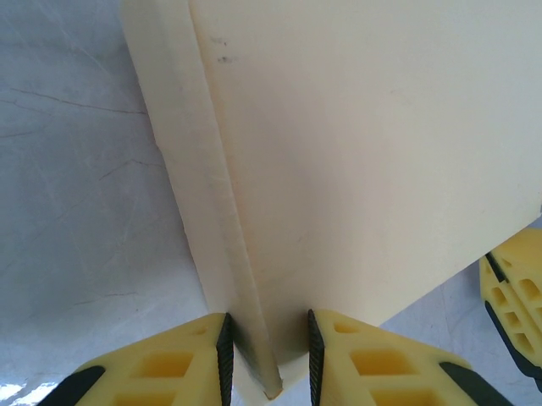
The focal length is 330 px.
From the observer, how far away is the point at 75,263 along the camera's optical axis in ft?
0.312

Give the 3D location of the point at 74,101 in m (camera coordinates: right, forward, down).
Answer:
(-0.052, 0.090, -0.028)

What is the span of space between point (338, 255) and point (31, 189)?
3.31 inches

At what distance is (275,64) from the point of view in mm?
72

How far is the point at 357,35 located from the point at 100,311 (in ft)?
0.348

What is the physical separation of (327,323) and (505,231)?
114 millimetres

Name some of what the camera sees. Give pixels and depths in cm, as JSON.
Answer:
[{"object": "paper box", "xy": [364, 152], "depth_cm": 8.9}]

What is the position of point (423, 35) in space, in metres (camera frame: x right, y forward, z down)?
(0.046, 0.096, -0.049)

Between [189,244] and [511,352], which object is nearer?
[189,244]

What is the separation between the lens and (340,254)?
0.299ft

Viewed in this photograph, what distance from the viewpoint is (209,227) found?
81mm

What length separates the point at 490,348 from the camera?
22.3 cm

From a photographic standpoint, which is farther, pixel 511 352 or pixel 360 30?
pixel 511 352

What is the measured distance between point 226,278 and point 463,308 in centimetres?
18.1

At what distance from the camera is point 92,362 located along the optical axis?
0.208 feet

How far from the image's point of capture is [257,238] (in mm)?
77

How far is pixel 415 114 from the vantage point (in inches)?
3.89

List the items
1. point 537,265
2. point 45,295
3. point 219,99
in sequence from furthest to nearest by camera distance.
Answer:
point 537,265 > point 45,295 > point 219,99
